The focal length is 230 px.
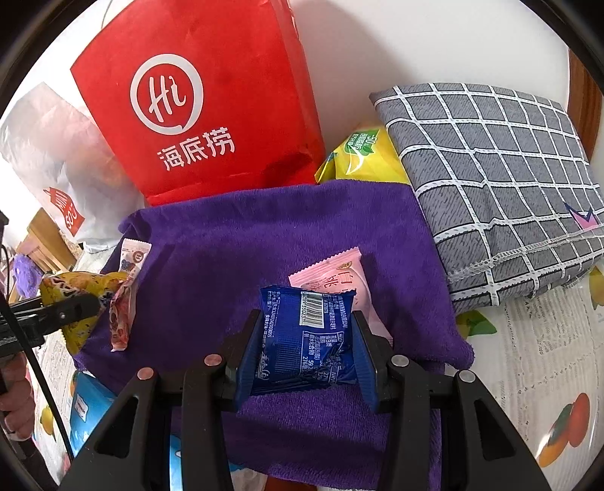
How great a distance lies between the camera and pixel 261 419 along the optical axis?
0.120 meters

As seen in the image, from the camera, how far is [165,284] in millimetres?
207

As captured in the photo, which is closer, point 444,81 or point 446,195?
point 446,195

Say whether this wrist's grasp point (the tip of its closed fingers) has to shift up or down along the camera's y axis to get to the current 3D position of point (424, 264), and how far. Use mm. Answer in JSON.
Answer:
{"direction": "up", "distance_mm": 32}

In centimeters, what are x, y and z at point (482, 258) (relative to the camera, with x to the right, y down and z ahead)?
(11.4, 0.1, 12.0)

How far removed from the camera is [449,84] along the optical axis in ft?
0.551

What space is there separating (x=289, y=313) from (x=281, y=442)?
0.279 ft

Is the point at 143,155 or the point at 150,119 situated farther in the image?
the point at 143,155

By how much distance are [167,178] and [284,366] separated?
235 millimetres

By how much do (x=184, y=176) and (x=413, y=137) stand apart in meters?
0.230

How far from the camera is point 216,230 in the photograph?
0.232m

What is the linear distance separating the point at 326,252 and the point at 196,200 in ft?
0.499

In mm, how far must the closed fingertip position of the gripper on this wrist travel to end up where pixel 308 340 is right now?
23

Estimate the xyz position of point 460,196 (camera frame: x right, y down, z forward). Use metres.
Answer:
(0.112, -0.044, 0.139)

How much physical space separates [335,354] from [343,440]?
0.059 m

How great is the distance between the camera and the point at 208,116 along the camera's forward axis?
15.9cm

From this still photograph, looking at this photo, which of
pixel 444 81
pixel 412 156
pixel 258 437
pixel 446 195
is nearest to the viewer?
pixel 258 437

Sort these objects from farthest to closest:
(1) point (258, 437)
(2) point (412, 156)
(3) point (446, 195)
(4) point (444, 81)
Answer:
(4) point (444, 81)
(2) point (412, 156)
(3) point (446, 195)
(1) point (258, 437)

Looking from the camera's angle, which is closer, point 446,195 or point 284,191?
point 446,195

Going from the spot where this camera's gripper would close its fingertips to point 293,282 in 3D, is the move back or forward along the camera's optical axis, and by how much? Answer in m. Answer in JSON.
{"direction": "forward", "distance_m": 0.032}

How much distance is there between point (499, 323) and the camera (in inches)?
4.84

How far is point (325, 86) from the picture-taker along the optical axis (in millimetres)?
227

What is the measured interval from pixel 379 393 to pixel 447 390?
2.7 cm

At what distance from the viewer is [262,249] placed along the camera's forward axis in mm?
206

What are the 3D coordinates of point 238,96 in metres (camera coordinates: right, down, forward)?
(-0.054, -0.127, 0.146)

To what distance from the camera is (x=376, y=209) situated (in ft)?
0.576

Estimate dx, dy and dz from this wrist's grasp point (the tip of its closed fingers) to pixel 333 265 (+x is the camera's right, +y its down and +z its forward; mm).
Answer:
(18, -31, 31)
